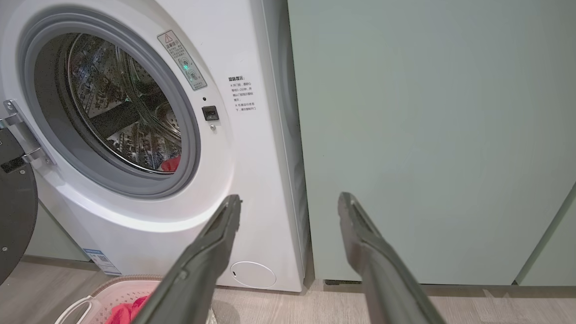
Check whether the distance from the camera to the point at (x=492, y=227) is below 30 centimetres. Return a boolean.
False
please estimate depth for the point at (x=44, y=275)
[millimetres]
776 millimetres.
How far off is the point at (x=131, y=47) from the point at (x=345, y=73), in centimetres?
30.1 centimetres.
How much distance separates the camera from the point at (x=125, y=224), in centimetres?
54.3 centimetres.
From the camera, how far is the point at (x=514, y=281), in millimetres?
478 millimetres.
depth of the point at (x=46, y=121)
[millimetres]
434 millimetres.
